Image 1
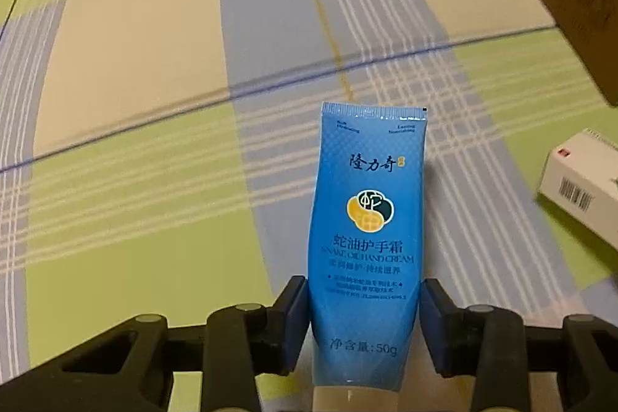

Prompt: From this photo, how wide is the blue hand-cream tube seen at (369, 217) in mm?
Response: The blue hand-cream tube seen at (369, 217): about 41 millimetres.

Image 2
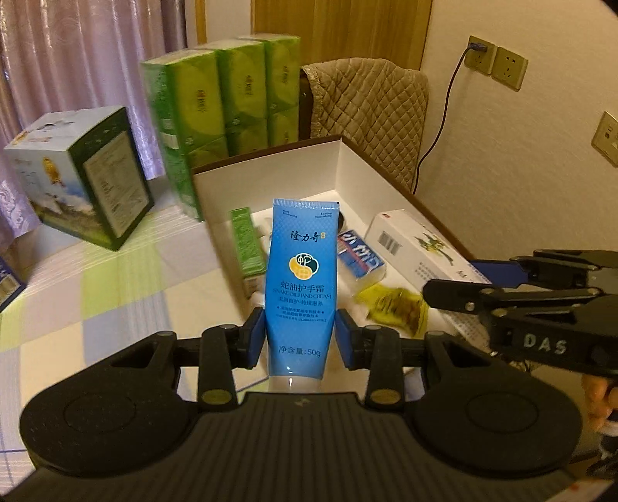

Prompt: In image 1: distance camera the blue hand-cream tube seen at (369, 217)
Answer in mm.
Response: Estimated at 169 millimetres.

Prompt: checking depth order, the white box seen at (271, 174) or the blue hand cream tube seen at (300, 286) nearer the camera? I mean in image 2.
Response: The blue hand cream tube sits closer.

